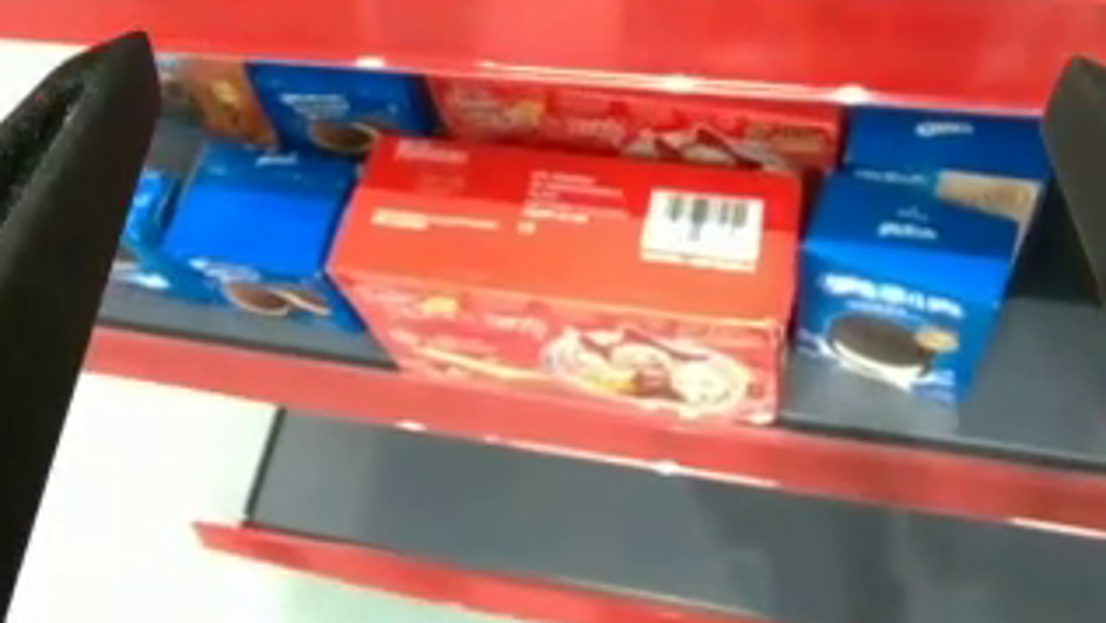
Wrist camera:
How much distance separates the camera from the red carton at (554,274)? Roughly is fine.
Roughly 23 in

